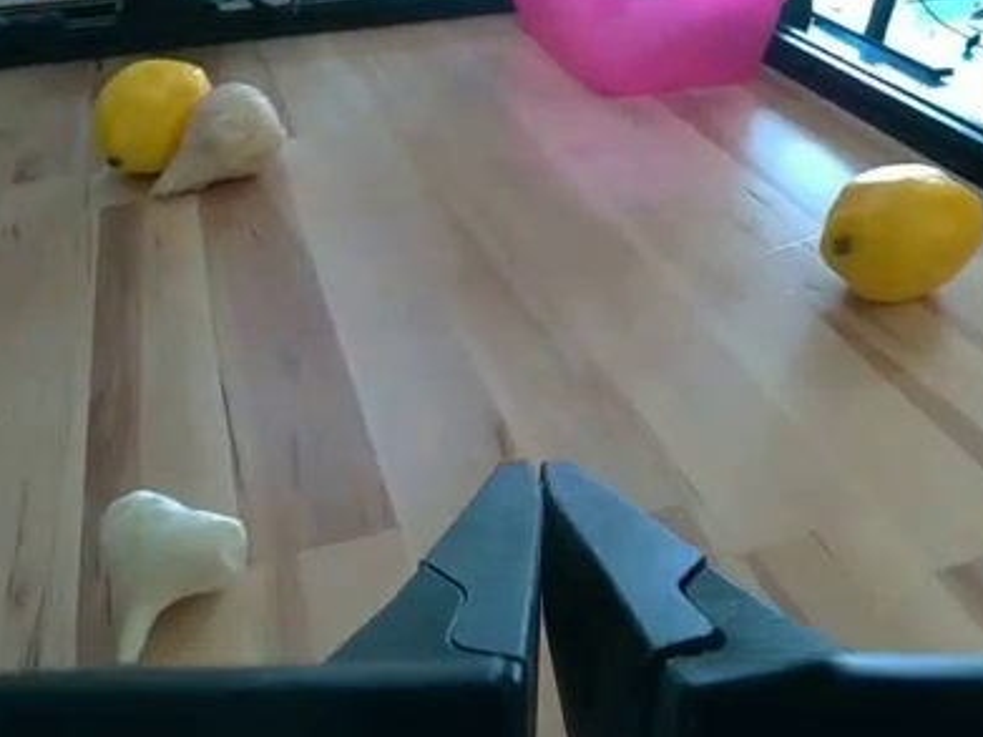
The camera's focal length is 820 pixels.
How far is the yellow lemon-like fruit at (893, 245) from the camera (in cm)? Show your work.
Actual size ≈ 5.2 cm
Opposite edges: (862, 294), (940, 171)
Size in the image = √((940 − 862)² + (294 − 171)²) = 146 px
Depth = focal length × actual size / size in the image = 820 × 5.2 / 146 = 29.2 cm
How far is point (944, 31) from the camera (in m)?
3.276
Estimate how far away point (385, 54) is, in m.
0.548
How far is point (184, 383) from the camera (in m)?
0.285
